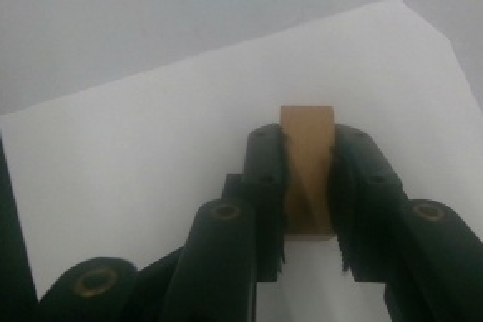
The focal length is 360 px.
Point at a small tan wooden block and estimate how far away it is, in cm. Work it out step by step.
Position in the image: (307, 123)
Edges: (307, 107), (307, 234)
Apparent size = 234 - 107 = 127 px
Real size ~ 3.5 cm
Depth = focal length * real size / apparent size = 360 * 3.5 / 127 = 9.9 cm
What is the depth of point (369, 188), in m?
0.075
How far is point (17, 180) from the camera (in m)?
0.108
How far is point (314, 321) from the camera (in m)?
0.105
